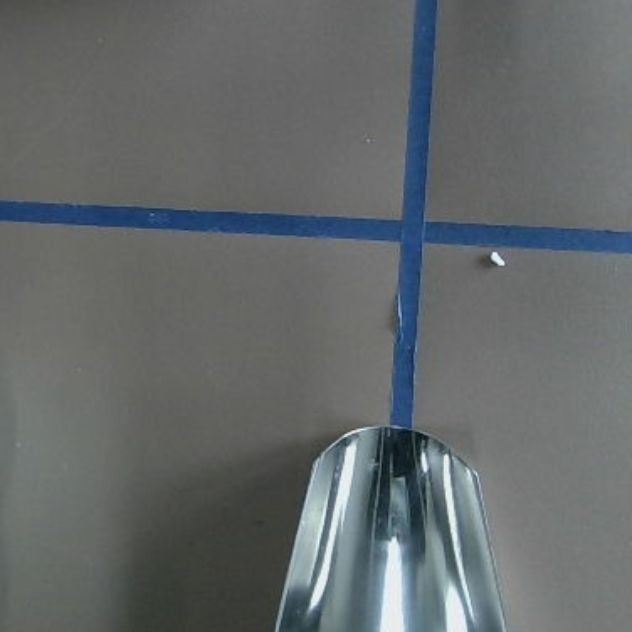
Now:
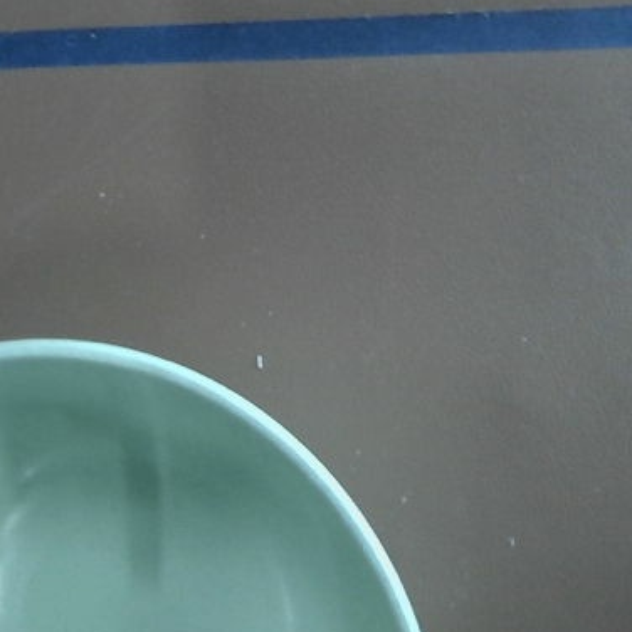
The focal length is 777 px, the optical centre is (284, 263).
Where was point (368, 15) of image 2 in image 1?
[20, 201]
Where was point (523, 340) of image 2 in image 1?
[79, 370]
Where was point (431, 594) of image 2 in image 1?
[26, 490]
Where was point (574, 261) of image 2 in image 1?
[105, 333]
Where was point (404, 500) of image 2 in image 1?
[17, 444]
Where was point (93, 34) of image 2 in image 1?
out of view
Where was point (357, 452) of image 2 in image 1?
out of view
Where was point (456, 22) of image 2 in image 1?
[61, 209]
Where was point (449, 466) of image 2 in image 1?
[39, 429]
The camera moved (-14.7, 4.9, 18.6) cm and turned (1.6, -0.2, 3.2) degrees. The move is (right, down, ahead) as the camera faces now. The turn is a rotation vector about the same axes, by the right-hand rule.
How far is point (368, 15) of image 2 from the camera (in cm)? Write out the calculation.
In image 1: (20, 201)
Lens distortion: small
With the camera's turn undone = (20, 201) rotated by (-1.6, 0.2, -3.2) degrees = (21, 238)
Parallax in x = 21 - 368 = -347 px
Pixels from centre = 21 - 284 = -263 px
Depth = (focal length × move right - pixels from centre × move ahead) / parallax = (777 × (-14.7) - (-263) × 18.6) / (-347) = (-11421.9 - (-4891.8)) / (-347) = -6530.1 / (-347) = 18.8 cm
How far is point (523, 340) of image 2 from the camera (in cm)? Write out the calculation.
In image 1: (79, 370)
Lens distortion: small
With the camera's turn undone = (79, 370) rotated by (-1.6, 0.2, -3.2) degrees = (88, 403)
Parallax in x = 88 - 523 = -435 px
Pixels from centre = 88 - 284 = -196 px
Depth = (focal length × move right - pixels from centre × move ahead) / parallax = (777 × (-14.7) - (-196) × 18.6) / (-435) = (-11421.9 - (-3645.6)) / (-435) = -7776.3 / (-435) = 17.9 cm
